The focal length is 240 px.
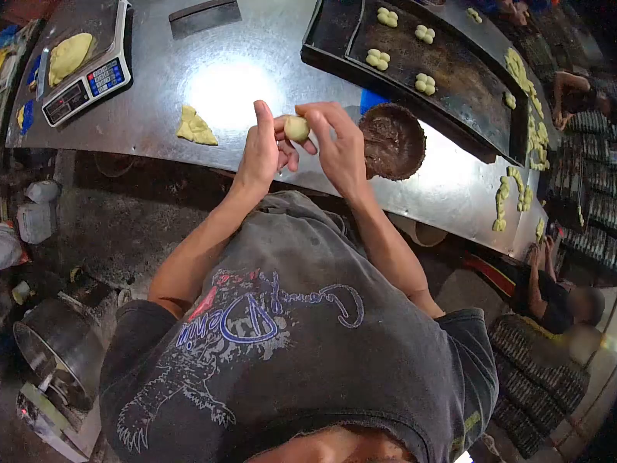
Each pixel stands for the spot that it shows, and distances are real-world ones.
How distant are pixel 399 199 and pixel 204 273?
590 millimetres

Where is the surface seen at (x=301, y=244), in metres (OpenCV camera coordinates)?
(-0.010, 0.016, 0.306)

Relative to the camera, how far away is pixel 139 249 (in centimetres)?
121.8

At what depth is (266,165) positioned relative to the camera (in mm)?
290

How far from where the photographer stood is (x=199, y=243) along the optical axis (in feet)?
0.971

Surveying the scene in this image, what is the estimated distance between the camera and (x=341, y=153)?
0.967 feet

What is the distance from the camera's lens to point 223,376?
139 mm

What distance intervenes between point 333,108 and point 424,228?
1133 mm

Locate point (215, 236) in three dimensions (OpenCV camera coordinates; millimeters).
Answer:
(-121, 7, 295)

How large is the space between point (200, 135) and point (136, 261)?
119.1 cm

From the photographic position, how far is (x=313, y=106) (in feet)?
0.928

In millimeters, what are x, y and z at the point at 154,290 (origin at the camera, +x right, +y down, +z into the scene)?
(-243, 94, 310)

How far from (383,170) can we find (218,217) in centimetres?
45.0

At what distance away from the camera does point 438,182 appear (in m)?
0.689

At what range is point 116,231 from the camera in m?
1.160

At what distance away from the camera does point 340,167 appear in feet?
0.995
